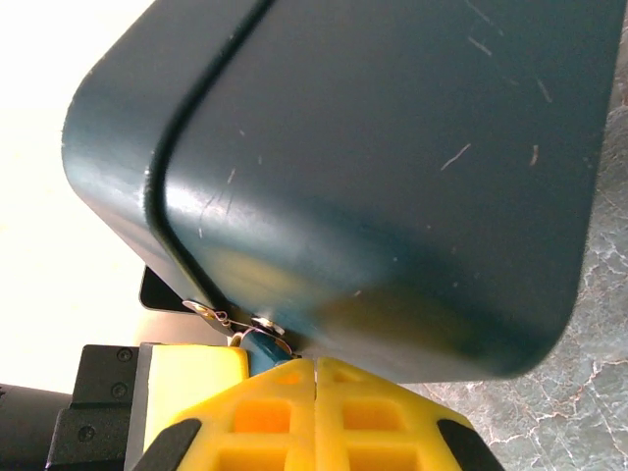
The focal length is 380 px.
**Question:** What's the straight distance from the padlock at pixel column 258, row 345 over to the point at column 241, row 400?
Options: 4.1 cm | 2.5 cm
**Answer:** 4.1 cm

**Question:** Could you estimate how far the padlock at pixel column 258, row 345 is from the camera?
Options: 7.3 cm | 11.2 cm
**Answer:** 11.2 cm

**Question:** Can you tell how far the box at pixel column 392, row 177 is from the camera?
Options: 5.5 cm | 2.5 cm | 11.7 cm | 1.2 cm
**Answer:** 5.5 cm

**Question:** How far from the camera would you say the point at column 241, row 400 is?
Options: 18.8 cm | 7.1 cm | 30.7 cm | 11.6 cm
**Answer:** 7.1 cm

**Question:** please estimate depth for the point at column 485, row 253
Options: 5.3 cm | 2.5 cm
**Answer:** 5.3 cm

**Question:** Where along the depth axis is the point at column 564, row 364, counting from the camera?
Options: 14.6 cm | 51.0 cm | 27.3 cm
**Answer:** 14.6 cm

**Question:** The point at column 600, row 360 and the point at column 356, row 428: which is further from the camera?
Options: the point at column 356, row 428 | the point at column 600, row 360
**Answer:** the point at column 600, row 360

